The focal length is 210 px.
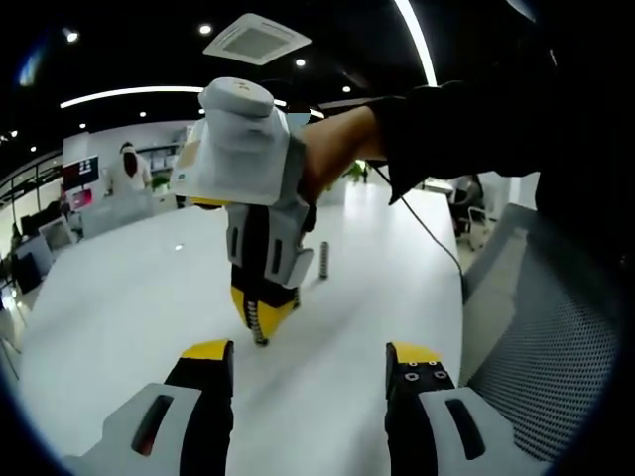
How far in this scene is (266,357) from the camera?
182 mm

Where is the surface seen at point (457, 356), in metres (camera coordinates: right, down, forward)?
(0.154, 0.121, 0.165)

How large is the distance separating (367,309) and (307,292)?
9.0 centimetres

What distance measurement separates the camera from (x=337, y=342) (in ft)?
0.668

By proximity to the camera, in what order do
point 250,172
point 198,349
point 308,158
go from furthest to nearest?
1. point 308,158
2. point 250,172
3. point 198,349

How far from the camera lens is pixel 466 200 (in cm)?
280.4

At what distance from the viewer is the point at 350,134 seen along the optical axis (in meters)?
0.150

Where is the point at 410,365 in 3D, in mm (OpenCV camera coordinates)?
(45, 57, 81)

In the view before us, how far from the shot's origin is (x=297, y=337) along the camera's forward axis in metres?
0.210

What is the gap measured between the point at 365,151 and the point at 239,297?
0.174m

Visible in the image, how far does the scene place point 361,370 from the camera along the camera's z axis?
16.8cm

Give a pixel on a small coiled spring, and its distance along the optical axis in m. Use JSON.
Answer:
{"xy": [255, 322], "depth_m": 0.186}

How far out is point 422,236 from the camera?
530 mm

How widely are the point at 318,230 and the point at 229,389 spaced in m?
0.512

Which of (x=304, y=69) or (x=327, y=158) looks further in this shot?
(x=304, y=69)

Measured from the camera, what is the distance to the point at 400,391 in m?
0.064

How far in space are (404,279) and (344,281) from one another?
4.01 inches
